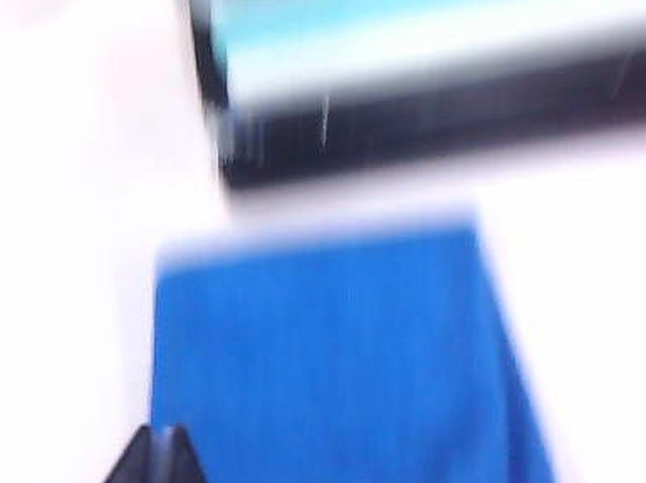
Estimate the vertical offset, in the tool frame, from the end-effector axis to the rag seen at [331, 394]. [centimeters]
down by 19.6
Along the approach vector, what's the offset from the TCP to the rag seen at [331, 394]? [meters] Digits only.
0.171
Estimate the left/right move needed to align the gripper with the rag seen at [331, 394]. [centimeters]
right by 5.0
